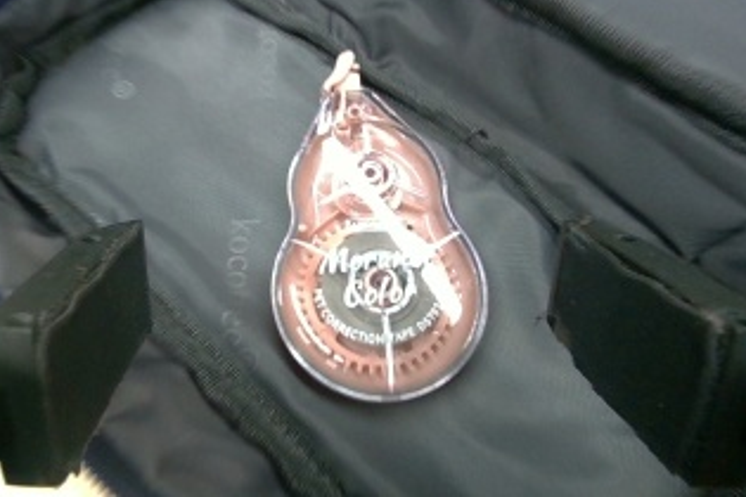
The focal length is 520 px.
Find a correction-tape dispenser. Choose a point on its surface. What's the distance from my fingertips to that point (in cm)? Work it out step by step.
Where the fingertips would meet: at (345, 242), depth ≈ 11.2 cm
Correction-tape dispenser: at (377, 273), depth ≈ 13.6 cm
Forward = object depth - fingertip depth = 13.6 - 11.2 = 2.4 cm
Right of the fingertips ≈ 1.0 cm
Down from the fingertips ≈ 0.9 cm
Distance = sqrt(forward^2 + right^2 + down^2) = sqrt(2.4^2 + 1.0^2 + 0.9^2) = 2.8 cm
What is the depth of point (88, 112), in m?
0.158
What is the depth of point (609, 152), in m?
0.128
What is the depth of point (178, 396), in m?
0.121
